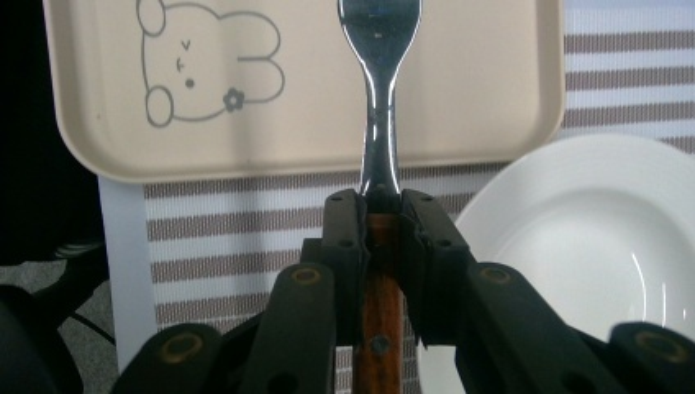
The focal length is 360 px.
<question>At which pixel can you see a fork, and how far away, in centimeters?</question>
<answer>(379,99), 9 centimetres</answer>
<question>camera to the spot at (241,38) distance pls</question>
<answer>19 centimetres</answer>
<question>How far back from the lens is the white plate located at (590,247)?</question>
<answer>22 centimetres</answer>
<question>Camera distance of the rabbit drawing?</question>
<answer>19 centimetres</answer>
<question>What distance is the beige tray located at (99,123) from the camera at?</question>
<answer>18 centimetres</answer>
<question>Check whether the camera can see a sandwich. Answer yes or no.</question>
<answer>no</answer>
